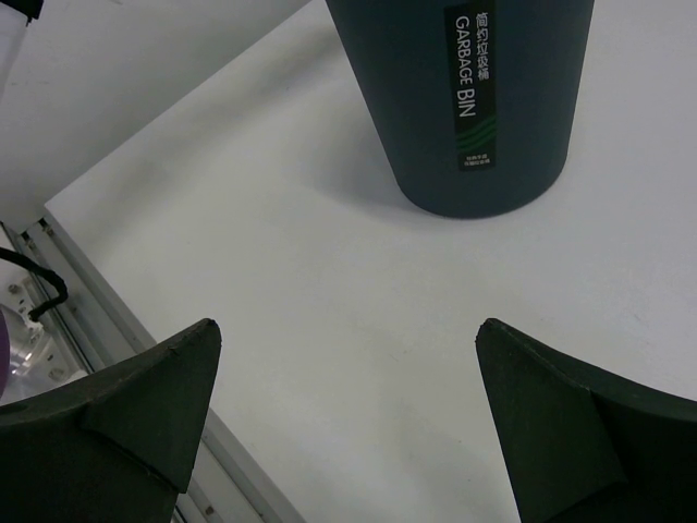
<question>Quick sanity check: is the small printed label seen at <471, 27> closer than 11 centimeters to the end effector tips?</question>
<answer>no</answer>
